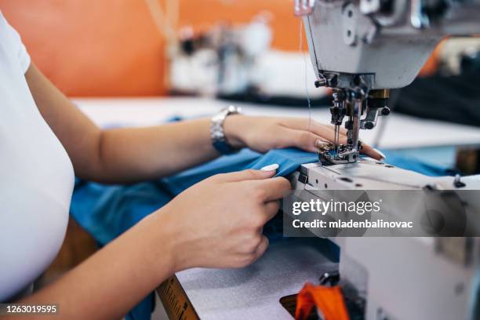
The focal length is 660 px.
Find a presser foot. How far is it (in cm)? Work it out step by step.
Location: (340, 155)
Edges: (318, 158), (359, 152)
Span in pixels = √((359 - 318)² + (158 - 152)²) = 41 px
True span ≈ 3.8 cm
Depth = focal length · true span / span in pixels = 660 · 3.8 / 41 = 61.2 cm
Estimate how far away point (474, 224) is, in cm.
51.6
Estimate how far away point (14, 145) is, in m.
0.584
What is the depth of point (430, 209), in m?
0.522
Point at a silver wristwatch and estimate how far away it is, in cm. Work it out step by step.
Location: (220, 129)
Edges: (219, 151), (226, 107)
Span in pixels = √((226 - 219)² + (151 - 107)²) = 45 px
True span ≈ 5.2 cm
Depth = focal length · true span / span in pixels = 660 · 5.2 / 45 = 76.3 cm
